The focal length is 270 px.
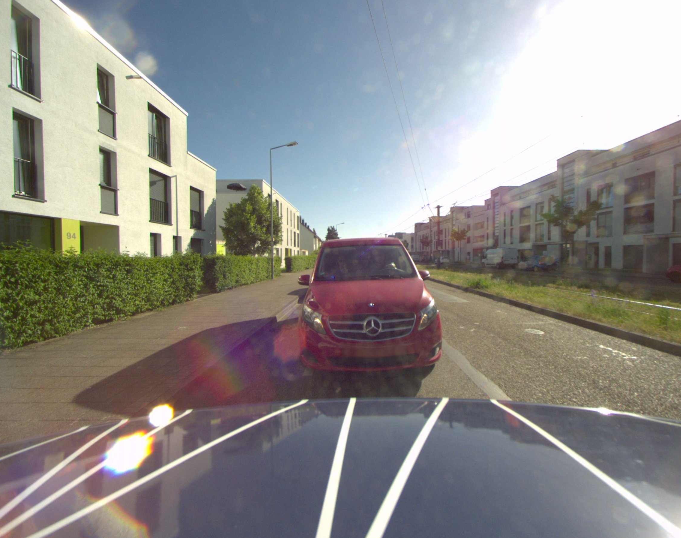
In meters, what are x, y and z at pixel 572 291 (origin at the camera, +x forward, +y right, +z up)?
(11.21, 9.95, -0.95)

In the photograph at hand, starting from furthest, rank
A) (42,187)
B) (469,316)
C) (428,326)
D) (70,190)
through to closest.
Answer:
(70,190) > (42,187) > (469,316) > (428,326)

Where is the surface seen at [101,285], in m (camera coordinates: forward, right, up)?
(5.92, -4.91, -0.33)

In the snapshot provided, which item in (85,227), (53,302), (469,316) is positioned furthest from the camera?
(85,227)

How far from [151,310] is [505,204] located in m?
49.3

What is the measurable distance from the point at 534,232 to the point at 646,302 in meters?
32.6

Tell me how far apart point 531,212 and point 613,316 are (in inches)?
1627

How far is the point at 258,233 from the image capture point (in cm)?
1746

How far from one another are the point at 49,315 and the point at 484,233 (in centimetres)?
6020

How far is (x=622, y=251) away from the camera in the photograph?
24.3m

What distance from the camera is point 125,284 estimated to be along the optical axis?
6.47 m

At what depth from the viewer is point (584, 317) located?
570 cm

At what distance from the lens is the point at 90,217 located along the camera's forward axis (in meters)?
9.59

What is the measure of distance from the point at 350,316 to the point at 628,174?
34.5 meters

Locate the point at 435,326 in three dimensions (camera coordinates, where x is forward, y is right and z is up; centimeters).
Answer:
(331, 118, -70)

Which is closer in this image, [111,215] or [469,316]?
[469,316]

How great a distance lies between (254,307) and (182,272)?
7.74 ft

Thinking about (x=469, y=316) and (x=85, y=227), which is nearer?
(x=469, y=316)

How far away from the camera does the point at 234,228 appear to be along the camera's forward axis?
683 inches

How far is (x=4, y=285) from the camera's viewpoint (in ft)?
14.3

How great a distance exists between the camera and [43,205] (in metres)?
8.15

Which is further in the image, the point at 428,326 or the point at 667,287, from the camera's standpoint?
the point at 667,287

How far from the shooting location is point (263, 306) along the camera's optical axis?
8.99 meters
